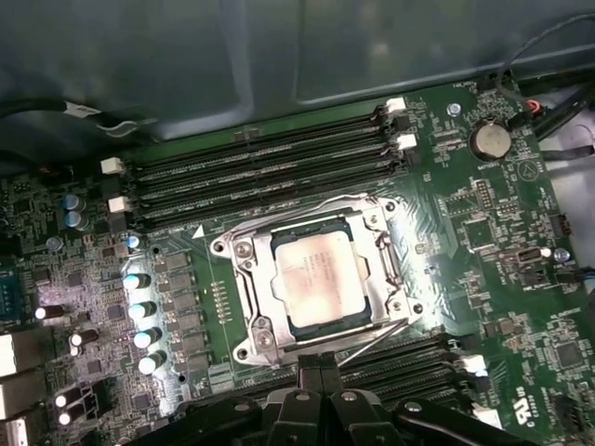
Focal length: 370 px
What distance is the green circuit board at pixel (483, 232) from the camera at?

203 mm

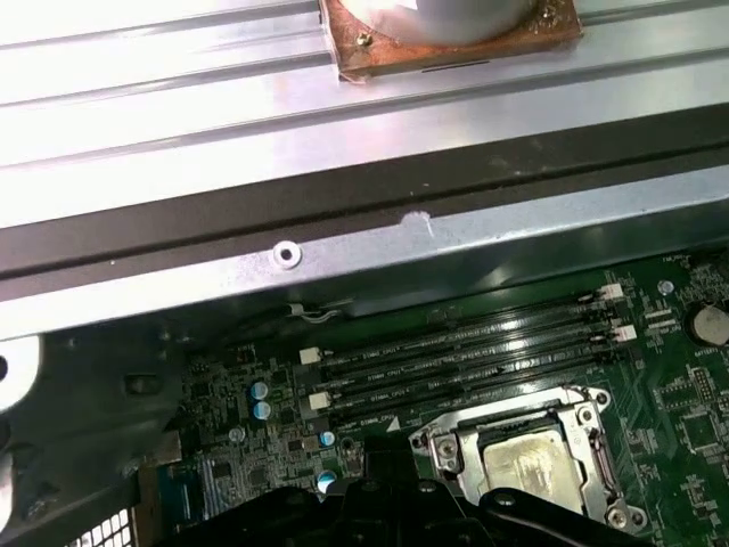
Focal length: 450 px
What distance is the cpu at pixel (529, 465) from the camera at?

206 mm

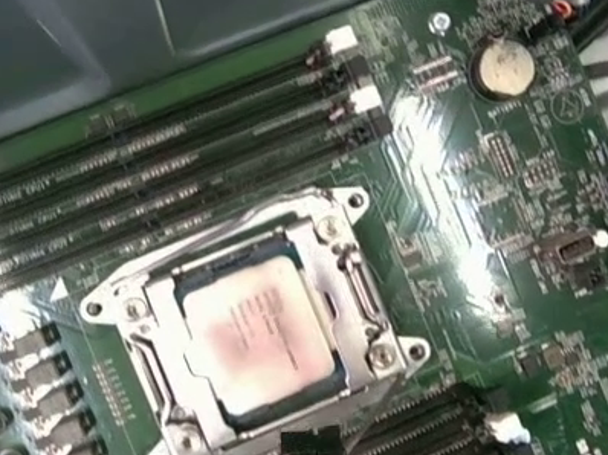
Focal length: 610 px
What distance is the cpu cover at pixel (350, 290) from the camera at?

202 mm

